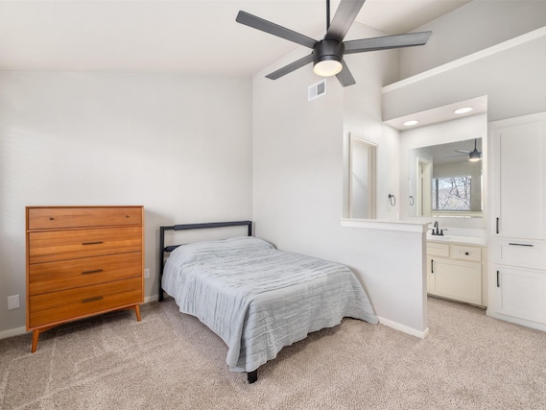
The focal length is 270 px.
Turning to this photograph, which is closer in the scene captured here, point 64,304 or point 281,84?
point 64,304

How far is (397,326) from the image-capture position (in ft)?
8.27

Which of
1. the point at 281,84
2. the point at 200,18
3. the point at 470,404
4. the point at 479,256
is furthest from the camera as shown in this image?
the point at 281,84

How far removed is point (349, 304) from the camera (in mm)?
2656

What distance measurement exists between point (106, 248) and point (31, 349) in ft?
3.10

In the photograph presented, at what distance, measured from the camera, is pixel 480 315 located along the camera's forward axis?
9.23 feet

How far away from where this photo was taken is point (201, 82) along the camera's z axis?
12.1 feet

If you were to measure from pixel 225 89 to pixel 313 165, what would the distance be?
1807 mm

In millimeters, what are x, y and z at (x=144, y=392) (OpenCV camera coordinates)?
(-832, 1214, 1747)

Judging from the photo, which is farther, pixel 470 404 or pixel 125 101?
pixel 125 101

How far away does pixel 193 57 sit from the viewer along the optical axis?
306 centimetres

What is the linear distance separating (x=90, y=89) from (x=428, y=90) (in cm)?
384

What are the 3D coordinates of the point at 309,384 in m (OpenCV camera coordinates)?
(0.25, 1.20, 1.78)

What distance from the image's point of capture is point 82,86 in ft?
9.52

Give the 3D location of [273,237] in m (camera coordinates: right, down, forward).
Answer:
(0.01, 0.47, 3.84)

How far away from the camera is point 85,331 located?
256cm

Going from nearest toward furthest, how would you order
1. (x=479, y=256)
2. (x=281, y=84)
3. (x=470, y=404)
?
(x=470, y=404)
(x=479, y=256)
(x=281, y=84)

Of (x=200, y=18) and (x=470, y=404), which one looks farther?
(x=200, y=18)

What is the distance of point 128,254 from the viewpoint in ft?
8.95

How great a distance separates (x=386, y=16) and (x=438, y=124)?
158 centimetres

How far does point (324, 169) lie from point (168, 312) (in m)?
2.42

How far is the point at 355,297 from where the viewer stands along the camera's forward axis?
2.68m

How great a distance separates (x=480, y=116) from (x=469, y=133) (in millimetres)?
227
